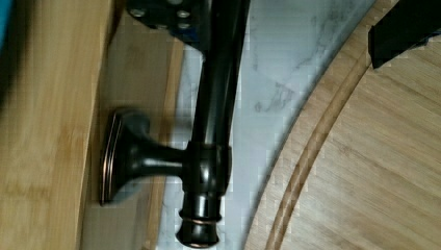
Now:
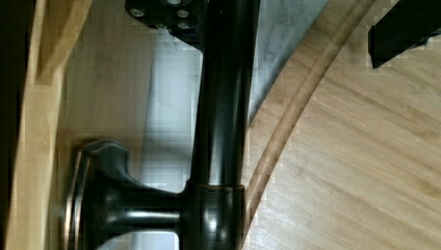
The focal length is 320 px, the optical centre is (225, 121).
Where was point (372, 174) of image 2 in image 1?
[408, 153]
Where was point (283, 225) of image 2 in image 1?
[328, 193]
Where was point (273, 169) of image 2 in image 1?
[321, 146]
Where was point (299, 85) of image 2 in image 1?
[346, 75]
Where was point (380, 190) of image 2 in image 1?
[414, 166]
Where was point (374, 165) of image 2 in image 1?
[410, 145]
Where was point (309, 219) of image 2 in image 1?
[351, 189]
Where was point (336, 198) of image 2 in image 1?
[375, 172]
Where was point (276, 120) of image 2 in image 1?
[325, 104]
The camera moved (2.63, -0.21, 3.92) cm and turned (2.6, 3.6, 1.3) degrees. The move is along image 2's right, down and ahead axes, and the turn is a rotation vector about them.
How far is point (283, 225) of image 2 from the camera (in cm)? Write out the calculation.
In image 1: (328, 193)
Lens distortion: small
Corrected for the turn = (328, 193) rotated by (-2.6, -3.6, -1.3) degrees = (309, 205)
Disparity in x = 309 − 283 = 26 px
Pixels from centre = 309 − 225 = 84 px
Depth = (focal length × move right − pixels from centre × move ahead) ÷ disparity = (320 × 2.63 − 84 × 3.92) ÷ 26 = (841.6 − 329.28) ÷ 26 = 512.32 ÷ 26 = 19.7 cm
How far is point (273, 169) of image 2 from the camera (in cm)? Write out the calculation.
In image 1: (321, 146)
Lens distortion: small
Corrected for the turn = (321, 146) rotated by (-2.6, -3.6, -1.3) degrees = (301, 158)
Disparity in x = 301 − 273 = 28 px
Pixels from centre = 301 − 225 = 76 px
Depth = (focal length × move right − pixels from centre × move ahead) ÷ disparity = (320 × 2.63 − 76 × 3.92) ÷ 28 = (841.6 − 297.92) ÷ 28 = 543.68 ÷ 28 = 19.4 cm
